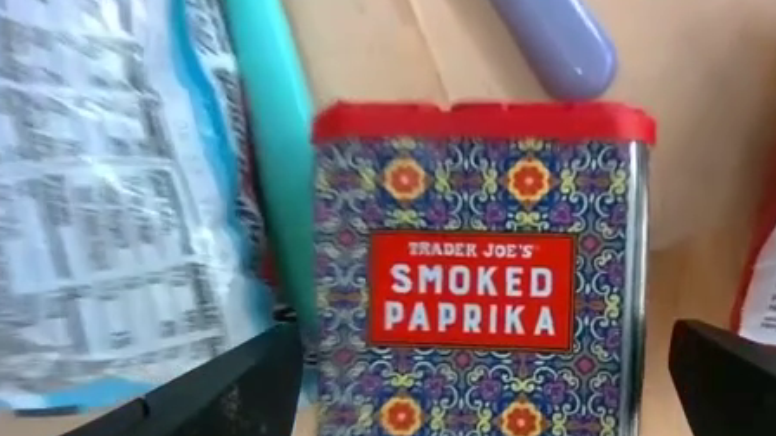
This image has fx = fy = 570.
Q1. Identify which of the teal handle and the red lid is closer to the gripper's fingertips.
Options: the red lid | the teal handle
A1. the red lid

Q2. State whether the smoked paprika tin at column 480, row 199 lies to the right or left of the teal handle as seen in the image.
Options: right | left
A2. right

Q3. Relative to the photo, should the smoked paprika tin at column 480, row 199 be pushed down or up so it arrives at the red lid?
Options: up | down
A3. up

